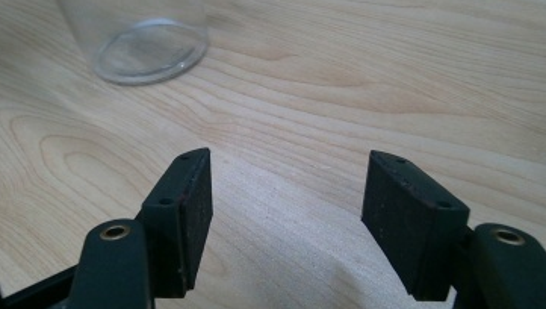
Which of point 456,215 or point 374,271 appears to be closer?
point 456,215

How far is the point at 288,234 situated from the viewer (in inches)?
5.09

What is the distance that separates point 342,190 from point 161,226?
91 millimetres

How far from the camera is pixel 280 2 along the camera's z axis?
252 millimetres

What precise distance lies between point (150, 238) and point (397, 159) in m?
0.068

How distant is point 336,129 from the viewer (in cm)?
16.5

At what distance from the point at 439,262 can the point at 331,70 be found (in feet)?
0.470

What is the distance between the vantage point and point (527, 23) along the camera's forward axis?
220mm

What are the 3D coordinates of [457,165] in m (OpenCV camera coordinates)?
(0.082, 0.005, 0.148)

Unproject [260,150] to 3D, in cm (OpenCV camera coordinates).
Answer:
(-0.6, -0.2, 15.7)

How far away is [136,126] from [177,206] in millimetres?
118

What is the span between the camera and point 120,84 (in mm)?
194

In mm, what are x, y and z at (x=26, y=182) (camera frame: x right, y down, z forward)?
(-117, 13, 150)

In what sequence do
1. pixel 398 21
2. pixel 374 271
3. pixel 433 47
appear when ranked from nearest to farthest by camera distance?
1. pixel 374 271
2. pixel 433 47
3. pixel 398 21

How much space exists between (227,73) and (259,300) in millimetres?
132

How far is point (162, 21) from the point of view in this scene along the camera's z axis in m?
0.177

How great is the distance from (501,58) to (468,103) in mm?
50

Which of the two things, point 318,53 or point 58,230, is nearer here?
point 58,230

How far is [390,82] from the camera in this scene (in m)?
0.187

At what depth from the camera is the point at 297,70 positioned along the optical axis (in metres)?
0.197

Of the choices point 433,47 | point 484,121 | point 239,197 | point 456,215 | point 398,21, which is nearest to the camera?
point 456,215

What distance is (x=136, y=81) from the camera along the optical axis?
0.191m

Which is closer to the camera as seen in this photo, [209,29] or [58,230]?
[58,230]
